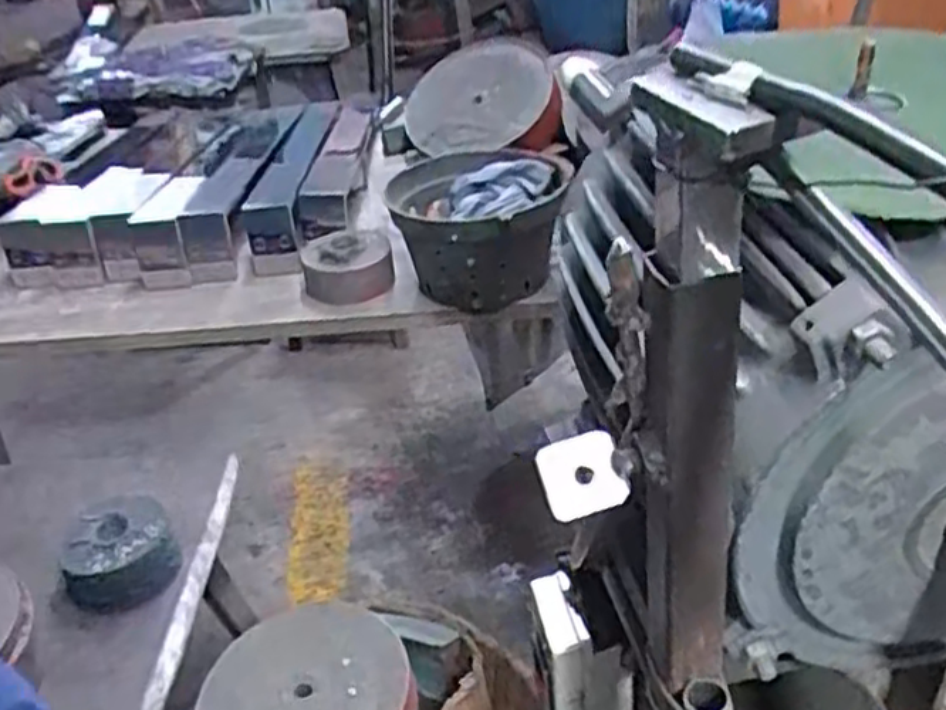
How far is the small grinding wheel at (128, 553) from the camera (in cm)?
79.3
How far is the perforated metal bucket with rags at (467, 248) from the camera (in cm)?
91.1
